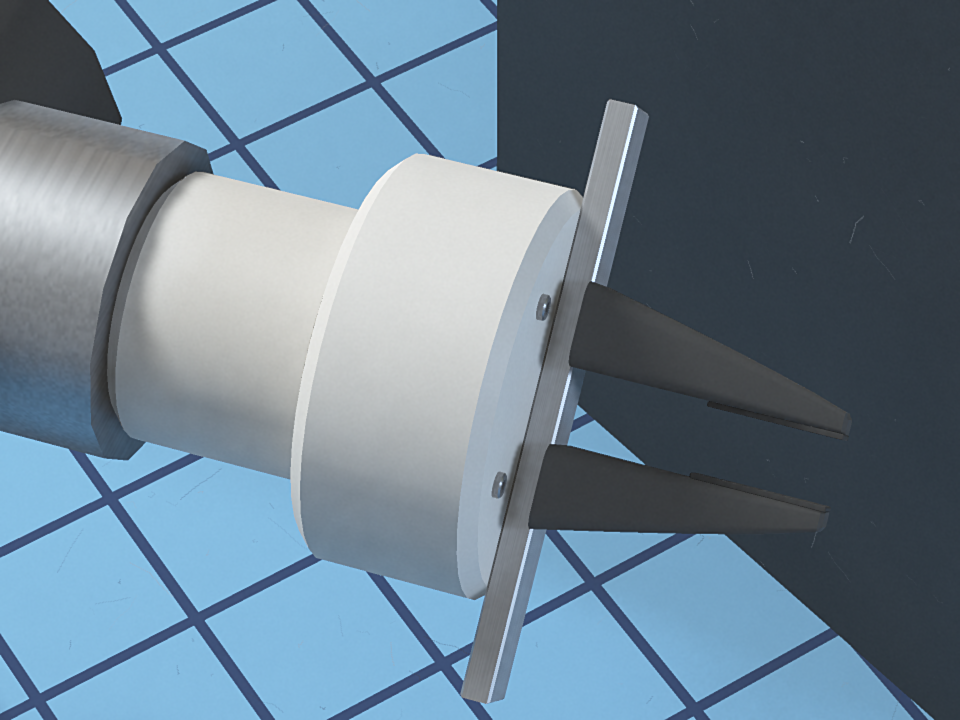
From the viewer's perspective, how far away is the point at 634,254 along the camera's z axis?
891mm

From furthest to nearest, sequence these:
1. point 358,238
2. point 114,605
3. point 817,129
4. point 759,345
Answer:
point 114,605, point 759,345, point 817,129, point 358,238

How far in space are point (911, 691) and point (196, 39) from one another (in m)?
0.323

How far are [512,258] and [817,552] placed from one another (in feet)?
1.012

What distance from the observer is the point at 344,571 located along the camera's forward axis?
36.56 inches

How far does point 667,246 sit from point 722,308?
0.022m

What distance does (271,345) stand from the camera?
2.052 ft

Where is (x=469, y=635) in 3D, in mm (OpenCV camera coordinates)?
(-3, 75, 915)

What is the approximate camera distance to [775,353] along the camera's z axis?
86.0 cm

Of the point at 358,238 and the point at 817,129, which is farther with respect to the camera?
the point at 817,129

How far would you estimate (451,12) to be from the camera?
41.98 inches

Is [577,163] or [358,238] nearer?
[358,238]

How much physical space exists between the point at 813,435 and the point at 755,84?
0.111 meters

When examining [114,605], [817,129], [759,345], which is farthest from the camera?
[114,605]

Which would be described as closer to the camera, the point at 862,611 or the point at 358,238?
the point at 358,238

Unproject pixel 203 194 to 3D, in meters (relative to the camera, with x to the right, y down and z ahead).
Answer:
(-0.053, -0.032, 0.642)

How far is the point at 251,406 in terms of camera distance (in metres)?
0.630

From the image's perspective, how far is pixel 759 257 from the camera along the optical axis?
84.0 centimetres

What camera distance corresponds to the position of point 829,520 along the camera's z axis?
2.901ft

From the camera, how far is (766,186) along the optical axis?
32.27 inches

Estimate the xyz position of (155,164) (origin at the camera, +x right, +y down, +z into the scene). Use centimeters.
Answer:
(-6.2, -3.7, 63.9)

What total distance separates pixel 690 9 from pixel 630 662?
0.647 feet

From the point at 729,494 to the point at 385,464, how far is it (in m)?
0.066
